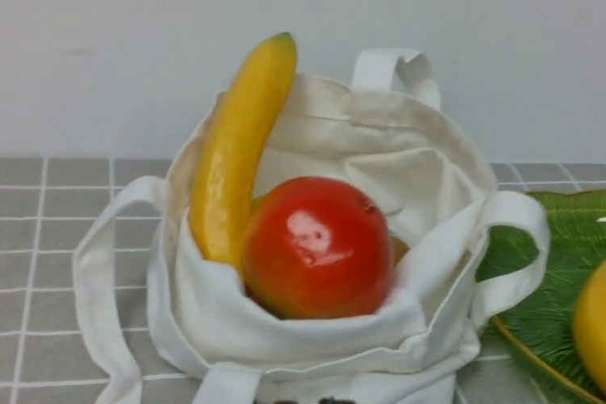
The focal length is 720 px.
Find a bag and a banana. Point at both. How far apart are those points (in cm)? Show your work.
Bag: at (366, 134), depth ≈ 45.6 cm
Banana: at (252, 102), depth ≈ 40.1 cm
Gap across the image ≈ 6.8 cm
Depth gap = 45.6 - 40.1 = 5.5 cm
Straight-line distance = sqrt(gap across the image^2 + depth gap^2) = sqrt(6.8^2 + 5.5^2) = 8.7 cm
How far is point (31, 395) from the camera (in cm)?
38.0
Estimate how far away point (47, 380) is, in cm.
39.0
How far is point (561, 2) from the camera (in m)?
0.559
